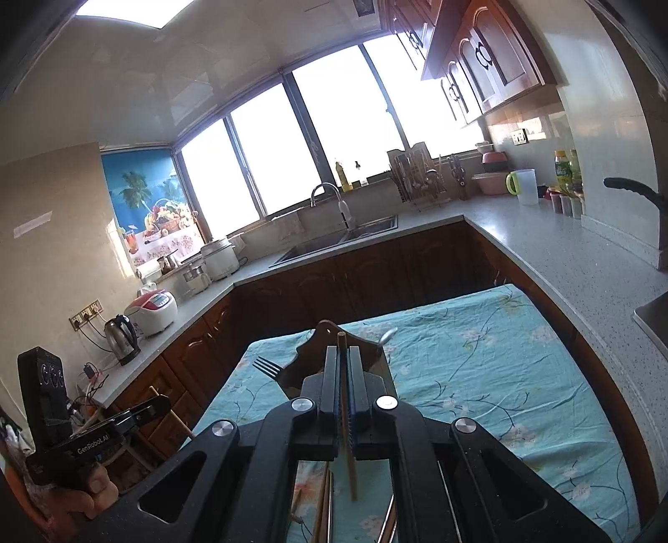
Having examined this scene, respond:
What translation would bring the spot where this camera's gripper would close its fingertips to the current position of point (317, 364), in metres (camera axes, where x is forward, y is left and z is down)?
(0.239, 0.034, 0.079)

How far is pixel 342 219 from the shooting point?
1.686 metres

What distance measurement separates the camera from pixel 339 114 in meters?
1.643

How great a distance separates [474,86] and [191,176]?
2.458 metres

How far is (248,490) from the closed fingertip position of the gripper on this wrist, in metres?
0.090

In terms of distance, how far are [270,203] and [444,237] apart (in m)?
1.503

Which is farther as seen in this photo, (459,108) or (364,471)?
(459,108)

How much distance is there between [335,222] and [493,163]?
3.810ft

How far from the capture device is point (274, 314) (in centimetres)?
160.1

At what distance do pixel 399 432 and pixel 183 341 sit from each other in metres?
1.341

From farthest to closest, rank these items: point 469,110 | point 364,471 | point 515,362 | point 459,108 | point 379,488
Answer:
point 459,108, point 469,110, point 515,362, point 364,471, point 379,488

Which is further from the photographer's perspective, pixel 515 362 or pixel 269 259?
pixel 269 259

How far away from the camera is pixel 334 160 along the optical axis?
5.887 ft

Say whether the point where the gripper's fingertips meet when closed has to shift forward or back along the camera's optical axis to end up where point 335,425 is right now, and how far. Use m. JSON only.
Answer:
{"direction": "back", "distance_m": 0.056}

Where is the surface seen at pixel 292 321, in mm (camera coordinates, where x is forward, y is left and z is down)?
(1594, 298, 222)

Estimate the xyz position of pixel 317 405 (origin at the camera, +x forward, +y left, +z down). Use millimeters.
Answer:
(79, 7, 39)

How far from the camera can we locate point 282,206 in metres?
2.063

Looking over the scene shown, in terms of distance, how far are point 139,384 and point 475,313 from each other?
4.080 ft

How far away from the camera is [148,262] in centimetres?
149.1

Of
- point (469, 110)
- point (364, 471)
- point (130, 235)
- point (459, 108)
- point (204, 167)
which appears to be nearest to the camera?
point (364, 471)

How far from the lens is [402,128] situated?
5.190ft

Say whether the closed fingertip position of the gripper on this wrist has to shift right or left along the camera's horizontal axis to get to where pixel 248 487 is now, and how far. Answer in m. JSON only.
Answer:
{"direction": "left", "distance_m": 0.023}

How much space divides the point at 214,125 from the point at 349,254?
1.850m

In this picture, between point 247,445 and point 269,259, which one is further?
point 269,259

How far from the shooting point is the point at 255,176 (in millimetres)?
1994

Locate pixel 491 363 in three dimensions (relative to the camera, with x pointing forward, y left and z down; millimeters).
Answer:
(372, -260, 132)

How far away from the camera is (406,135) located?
160.3cm
